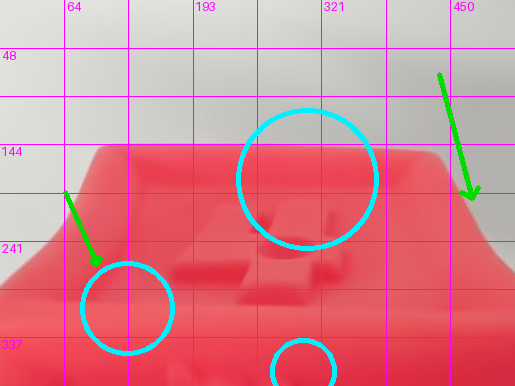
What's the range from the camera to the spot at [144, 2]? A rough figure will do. 22 centimeters
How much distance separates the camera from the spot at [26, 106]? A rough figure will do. 24 centimeters
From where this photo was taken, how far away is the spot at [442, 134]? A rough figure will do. 24 centimeters
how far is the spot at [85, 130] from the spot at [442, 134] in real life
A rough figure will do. 12 centimeters
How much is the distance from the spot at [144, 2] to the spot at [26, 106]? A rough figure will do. 5 centimeters
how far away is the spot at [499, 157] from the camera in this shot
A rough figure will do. 24 centimeters
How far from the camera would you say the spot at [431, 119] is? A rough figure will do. 24 centimeters
